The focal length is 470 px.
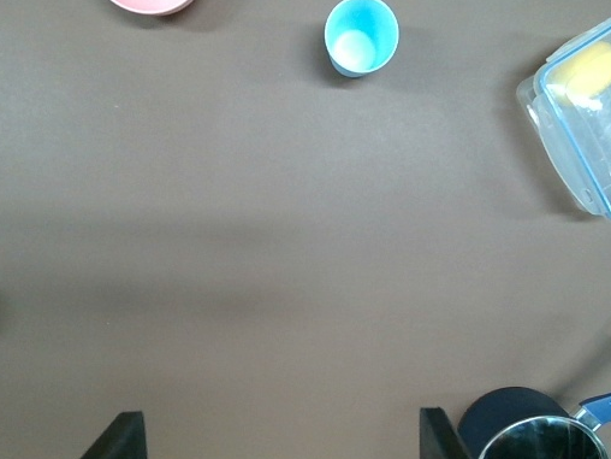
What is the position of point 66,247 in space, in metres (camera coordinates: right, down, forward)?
(-0.307, 0.024, 0.602)

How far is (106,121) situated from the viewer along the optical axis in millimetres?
581

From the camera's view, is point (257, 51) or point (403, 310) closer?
point (257, 51)

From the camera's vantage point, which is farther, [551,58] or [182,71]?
[182,71]

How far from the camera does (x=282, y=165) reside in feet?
1.93

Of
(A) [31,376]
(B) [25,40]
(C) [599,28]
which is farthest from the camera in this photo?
(A) [31,376]

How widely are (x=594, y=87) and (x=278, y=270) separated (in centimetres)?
42.4

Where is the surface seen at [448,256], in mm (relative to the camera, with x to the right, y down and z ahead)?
(186, 35, 601)

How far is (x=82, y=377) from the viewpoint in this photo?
62.5cm

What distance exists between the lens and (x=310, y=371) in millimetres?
623

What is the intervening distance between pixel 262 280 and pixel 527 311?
355mm

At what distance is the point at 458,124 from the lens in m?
0.58

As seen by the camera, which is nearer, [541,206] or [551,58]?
[551,58]

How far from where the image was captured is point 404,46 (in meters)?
0.57

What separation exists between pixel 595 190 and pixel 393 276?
253mm

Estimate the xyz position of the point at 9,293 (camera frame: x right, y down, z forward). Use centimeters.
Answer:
(-38.8, 8.4, 61.0)

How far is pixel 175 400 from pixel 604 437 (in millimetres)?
603

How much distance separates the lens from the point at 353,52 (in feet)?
1.84

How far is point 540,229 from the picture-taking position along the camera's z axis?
1.955 ft

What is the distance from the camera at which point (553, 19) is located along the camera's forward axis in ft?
1.85

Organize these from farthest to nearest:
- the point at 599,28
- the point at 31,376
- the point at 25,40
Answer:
the point at 31,376 > the point at 25,40 > the point at 599,28

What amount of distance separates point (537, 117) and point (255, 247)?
37.2 cm

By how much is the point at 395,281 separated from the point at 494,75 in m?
0.28
